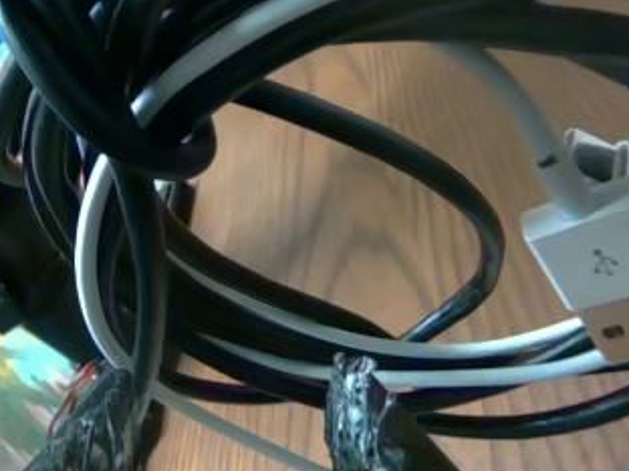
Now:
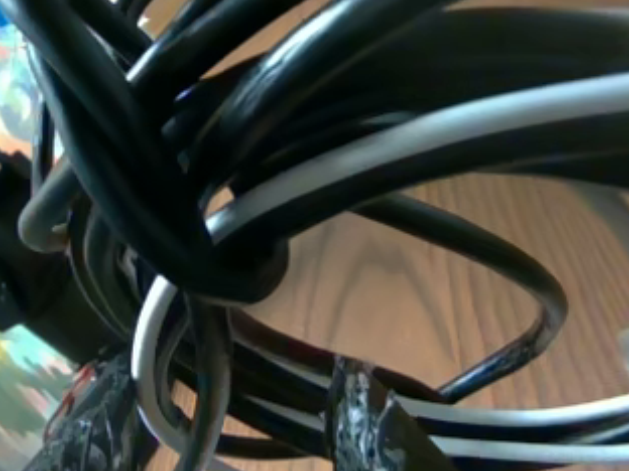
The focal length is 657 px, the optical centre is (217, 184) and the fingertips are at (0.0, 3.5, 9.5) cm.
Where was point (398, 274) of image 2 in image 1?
[383, 253]
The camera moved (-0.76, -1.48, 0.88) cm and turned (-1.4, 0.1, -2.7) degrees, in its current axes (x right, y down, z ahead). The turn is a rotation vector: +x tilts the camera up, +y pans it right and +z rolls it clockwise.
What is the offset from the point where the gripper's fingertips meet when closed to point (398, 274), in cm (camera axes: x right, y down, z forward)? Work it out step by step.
Match in image 1: (383, 253)
Lens distortion: small
Corrected for the turn = (383, 253) rotated by (1.4, -0.1, 2.7) degrees = (378, 244)
Parallax in y = 244 − 274 = -30 px
Pixels from centre = 244 − 184 = 60 px
Depth = (focal length × move down − pixels from centre × move ahead) / parallax = (657 × (-1.48) − 60 × 0.88) / (-30) = (-972.36 − 52.8) / (-30) = -1025.16 / (-30) = 34.2 cm
Right of the camera = (x − centre x) × depth / focal length = (398 − 217) × 34.2 / 657 = 9.4 cm
Down from the camera = (y − centre y) × depth / focal length = (274 − 184) × 34.2 / 657 = 4.7 cm
From the fingertips = (right, down, depth) − fingertips = (9.4, 4.7, 34.2) − (0.0, 3.5, 9.5) = (9.4, 1.2, 24.7) cm
Between the fingers? no
